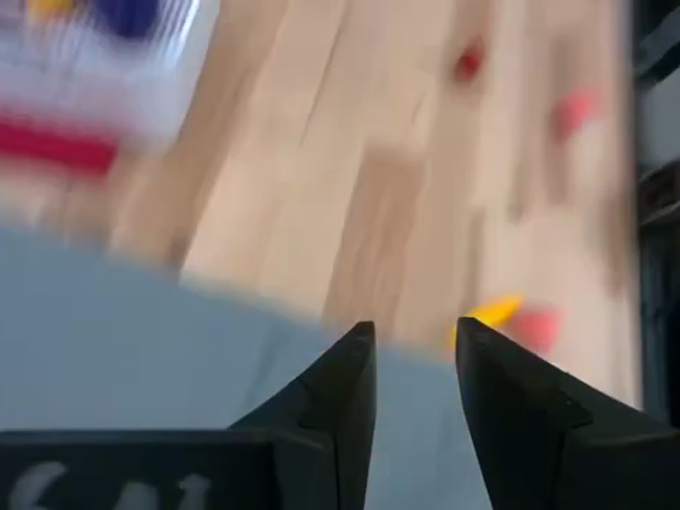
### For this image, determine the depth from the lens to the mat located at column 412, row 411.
Around 0.285 m

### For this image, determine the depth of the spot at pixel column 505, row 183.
Around 0.370 m

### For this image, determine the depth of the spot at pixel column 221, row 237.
Around 0.303 m

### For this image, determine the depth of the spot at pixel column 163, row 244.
Around 0.293 m

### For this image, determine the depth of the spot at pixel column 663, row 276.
Around 0.348 m

